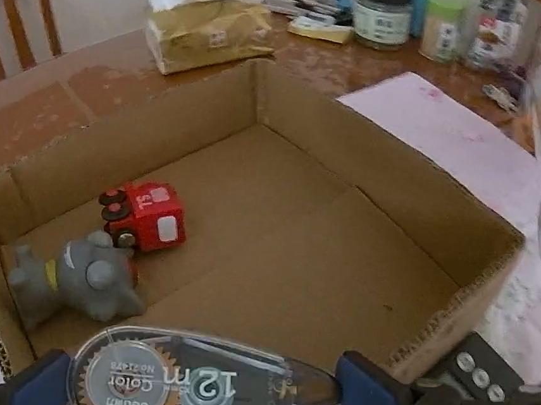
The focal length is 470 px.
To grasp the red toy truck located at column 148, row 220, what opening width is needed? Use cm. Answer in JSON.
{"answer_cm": 5.0}
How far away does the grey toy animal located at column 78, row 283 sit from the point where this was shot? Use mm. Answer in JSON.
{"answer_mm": 250}
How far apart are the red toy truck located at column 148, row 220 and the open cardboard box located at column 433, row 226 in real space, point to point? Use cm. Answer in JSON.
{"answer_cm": 17.7}
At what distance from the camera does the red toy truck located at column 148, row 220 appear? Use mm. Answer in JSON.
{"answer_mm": 286}
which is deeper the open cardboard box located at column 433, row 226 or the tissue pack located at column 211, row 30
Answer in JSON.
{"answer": "tissue pack"}
